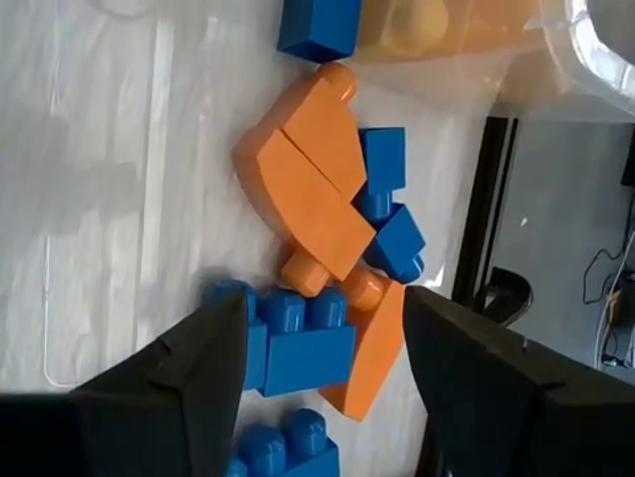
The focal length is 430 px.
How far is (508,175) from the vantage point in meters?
0.361

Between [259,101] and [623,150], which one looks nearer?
[259,101]

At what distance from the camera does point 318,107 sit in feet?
0.759

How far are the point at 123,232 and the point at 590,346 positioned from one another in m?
2.855

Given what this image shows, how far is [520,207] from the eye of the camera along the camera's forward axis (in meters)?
1.865

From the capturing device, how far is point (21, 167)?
18.4cm

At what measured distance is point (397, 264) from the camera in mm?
287

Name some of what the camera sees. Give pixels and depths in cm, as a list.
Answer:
- blue block (298,347): 25.5 cm

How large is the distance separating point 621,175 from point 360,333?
8.453 feet

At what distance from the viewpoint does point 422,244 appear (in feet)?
0.975

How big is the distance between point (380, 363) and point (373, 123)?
0.531ft

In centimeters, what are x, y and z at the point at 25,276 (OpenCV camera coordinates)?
(-13.8, 1.8, 19.2)

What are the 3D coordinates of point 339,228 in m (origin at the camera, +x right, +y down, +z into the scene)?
(0.012, -0.006, 0.254)

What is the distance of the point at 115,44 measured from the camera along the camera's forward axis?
197mm

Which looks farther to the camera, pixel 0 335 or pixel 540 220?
pixel 540 220

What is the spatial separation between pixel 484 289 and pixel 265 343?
0.215 metres

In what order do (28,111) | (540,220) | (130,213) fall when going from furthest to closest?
(540,220) → (130,213) → (28,111)

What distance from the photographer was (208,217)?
240mm
